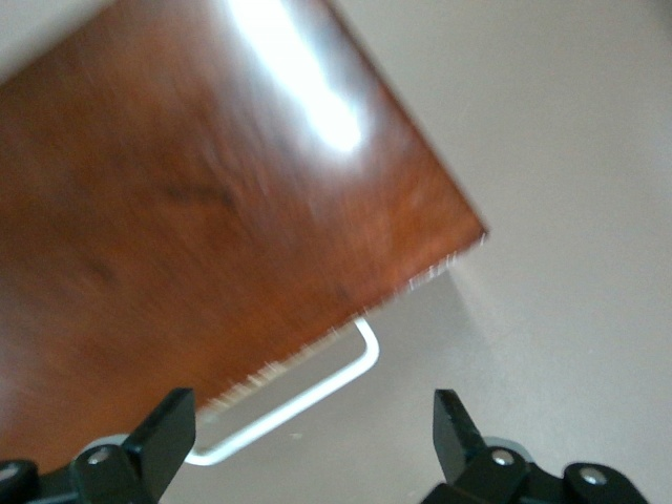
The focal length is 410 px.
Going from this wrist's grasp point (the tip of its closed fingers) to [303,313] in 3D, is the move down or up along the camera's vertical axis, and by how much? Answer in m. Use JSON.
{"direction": "up", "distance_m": 0.031}

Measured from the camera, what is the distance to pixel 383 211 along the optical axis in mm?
225

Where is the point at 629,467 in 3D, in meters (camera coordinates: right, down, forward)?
(0.285, 0.207, 0.397)

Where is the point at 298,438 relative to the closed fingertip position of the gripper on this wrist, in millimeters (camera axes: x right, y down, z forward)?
(-33, 131, 266)

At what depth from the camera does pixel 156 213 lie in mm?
239

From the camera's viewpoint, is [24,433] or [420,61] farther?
[420,61]

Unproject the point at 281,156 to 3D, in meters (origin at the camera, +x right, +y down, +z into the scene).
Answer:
(-0.033, -0.057, 0.233)

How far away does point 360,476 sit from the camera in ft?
1.383

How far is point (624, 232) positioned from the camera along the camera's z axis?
411 mm

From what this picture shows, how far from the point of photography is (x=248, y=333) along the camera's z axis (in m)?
0.229

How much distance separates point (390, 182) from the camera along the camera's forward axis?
0.226 meters

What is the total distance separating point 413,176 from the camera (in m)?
0.225

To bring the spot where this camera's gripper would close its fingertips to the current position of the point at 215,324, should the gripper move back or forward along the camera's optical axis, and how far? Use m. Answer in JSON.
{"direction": "forward", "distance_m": 0.067}

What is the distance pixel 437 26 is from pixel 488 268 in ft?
0.884

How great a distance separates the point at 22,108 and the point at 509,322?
0.438 m

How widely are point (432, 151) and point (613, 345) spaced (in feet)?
1.062

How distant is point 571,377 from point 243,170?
14.89 inches

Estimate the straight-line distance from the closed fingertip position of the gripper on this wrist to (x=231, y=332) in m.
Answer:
0.085

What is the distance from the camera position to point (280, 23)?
238mm

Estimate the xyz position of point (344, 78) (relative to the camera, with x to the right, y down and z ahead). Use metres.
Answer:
(0.003, -0.102, 0.232)

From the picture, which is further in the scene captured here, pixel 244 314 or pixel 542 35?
pixel 542 35

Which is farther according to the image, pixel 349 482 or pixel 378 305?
pixel 349 482

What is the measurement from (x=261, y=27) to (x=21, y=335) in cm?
23.4

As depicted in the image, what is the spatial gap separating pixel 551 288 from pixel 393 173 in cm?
27.7

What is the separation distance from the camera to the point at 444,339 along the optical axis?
1.384 feet
